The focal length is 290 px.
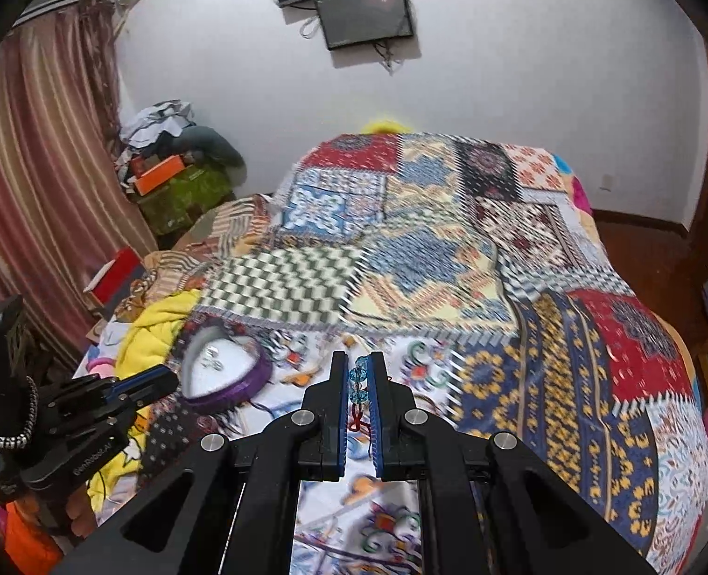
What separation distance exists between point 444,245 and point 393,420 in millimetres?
318

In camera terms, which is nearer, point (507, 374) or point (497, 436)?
point (497, 436)

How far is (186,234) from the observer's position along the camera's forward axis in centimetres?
105.3

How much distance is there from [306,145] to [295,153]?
0.09m

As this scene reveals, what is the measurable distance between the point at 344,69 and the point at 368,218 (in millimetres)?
1039

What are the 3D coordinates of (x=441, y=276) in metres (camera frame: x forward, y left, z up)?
(0.328, -0.103, 0.013)

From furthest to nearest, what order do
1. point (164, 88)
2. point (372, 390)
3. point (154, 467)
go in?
point (164, 88) > point (154, 467) > point (372, 390)

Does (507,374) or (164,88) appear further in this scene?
(164,88)

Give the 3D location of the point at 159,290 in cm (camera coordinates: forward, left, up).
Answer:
(73.6, 59.1, -0.9)

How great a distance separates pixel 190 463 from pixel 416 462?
0.194 ft

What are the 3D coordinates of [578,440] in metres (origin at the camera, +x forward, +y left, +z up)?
(0.138, -0.162, -0.110)

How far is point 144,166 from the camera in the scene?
3.811 ft

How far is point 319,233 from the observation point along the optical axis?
1.808 ft

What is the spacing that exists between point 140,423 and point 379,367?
467 millimetres

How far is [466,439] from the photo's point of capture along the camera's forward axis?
0.222 feet

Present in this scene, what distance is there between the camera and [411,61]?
1000 mm

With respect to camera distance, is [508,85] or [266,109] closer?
[508,85]

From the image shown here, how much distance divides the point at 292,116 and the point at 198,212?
70.3 cm

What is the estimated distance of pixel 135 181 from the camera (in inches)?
47.26

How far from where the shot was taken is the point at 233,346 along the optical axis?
0.30 m

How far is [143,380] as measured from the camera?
158 mm

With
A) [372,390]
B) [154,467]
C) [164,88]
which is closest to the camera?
[372,390]

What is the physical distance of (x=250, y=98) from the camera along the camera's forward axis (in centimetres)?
125.5
